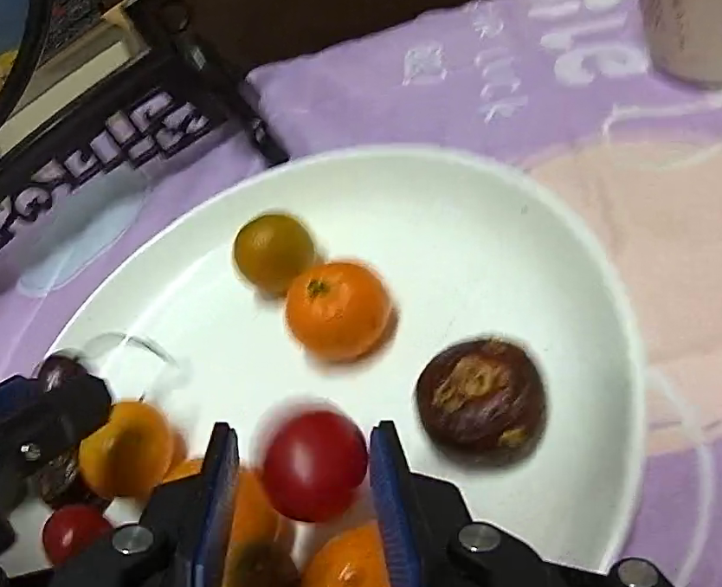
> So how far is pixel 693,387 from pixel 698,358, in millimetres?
Roughly 11 mm.
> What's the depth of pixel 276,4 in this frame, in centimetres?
Somewhere near 90.9 cm.
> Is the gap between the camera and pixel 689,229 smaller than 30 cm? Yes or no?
yes
